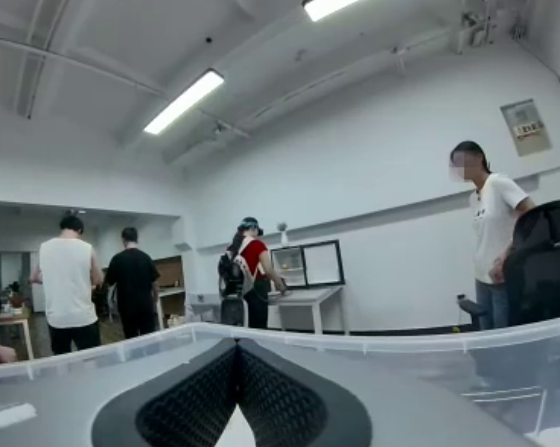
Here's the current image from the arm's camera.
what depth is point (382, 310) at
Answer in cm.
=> Roughly 249.4 centimetres.
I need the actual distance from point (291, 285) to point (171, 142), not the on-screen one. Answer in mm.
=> Close to 3026 millimetres.
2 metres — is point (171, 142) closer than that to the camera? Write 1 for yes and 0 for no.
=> 0
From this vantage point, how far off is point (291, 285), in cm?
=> Somewhere near 249.8 centimetres.
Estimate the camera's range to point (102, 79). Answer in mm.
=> I'd estimate 1899 millimetres.
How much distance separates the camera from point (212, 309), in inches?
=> Its depth is about 139.9 inches.
